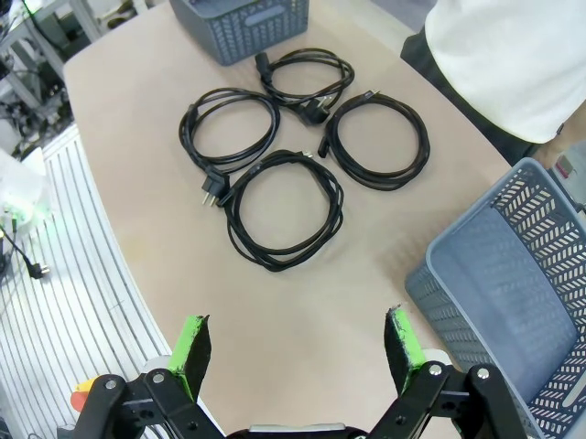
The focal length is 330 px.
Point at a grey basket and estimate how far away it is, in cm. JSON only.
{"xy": [497, 285], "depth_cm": 40.8}
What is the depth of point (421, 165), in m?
0.464
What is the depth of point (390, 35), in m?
1.835
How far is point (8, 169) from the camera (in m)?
0.529
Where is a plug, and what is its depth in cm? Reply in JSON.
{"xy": [216, 185], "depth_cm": 44.5}
